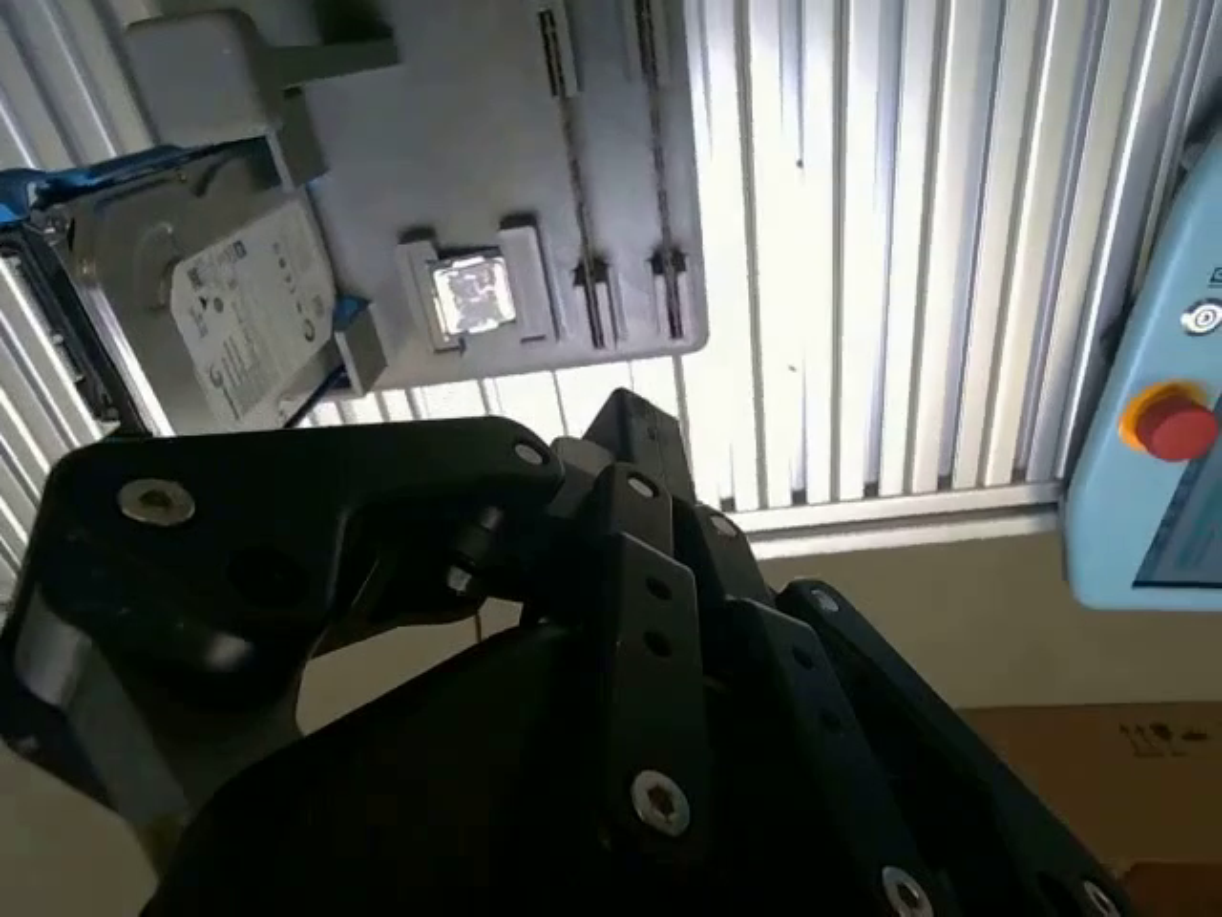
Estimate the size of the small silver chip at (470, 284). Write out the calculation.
True span ≈ 3.5 cm
Endpoints: (466, 256), (479, 331)
Span in pixels = √((479 − 466)² + (331 − 256)²) = 76 px
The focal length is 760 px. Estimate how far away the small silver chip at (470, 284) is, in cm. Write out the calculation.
Distance from the camera = focal length × true span / span in pixels = 760 × 3.5 / 76 = 35.0 cm
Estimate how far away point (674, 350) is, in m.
0.37
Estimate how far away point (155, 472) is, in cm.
7.4
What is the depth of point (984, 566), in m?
0.45
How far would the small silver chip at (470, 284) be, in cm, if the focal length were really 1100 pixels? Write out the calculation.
Distance from the camera = focal length × true span / span in pixels = 1100 × 3.5 / 76 = 50.7 cm
